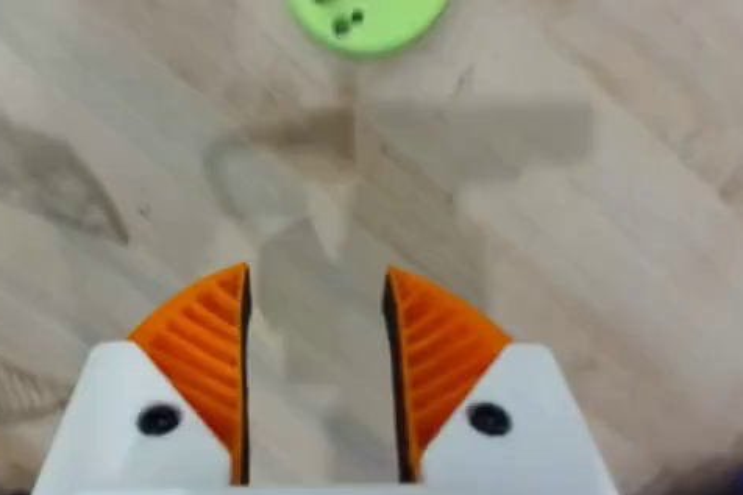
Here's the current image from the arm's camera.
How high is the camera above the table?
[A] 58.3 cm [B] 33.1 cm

B

